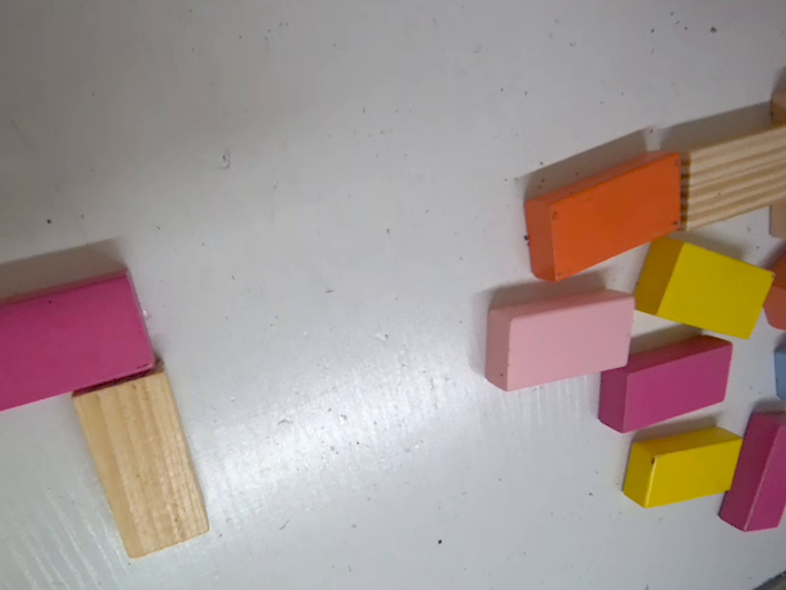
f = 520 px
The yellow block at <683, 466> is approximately 1.2 in in width.
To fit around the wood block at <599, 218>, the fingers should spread 1.2 in.
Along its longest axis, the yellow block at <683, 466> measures 2.3 in.
